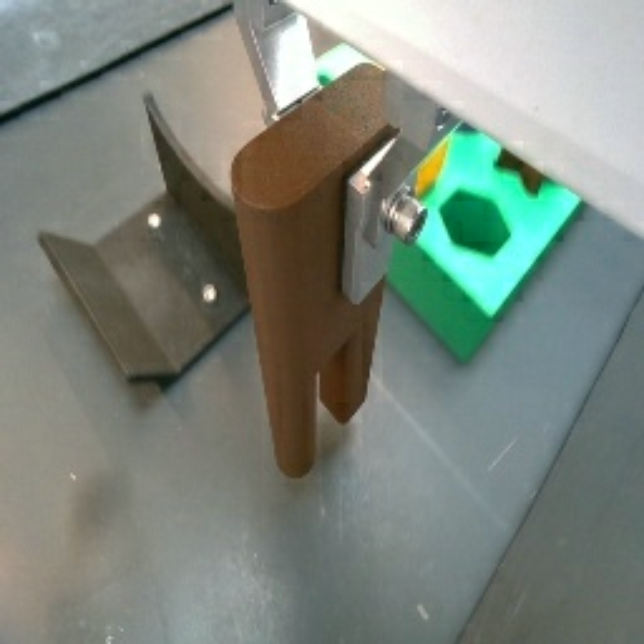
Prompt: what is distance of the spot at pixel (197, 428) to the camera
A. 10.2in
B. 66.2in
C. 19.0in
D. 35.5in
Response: A

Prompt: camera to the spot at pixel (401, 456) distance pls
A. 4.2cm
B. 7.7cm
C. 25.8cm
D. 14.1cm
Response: C

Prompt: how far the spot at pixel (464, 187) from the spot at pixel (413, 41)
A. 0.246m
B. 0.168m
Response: A

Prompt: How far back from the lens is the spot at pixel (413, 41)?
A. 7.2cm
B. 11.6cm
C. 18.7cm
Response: A

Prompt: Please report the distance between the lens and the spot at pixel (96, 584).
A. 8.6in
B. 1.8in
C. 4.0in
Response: A

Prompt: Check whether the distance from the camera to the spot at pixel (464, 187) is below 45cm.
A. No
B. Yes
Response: B

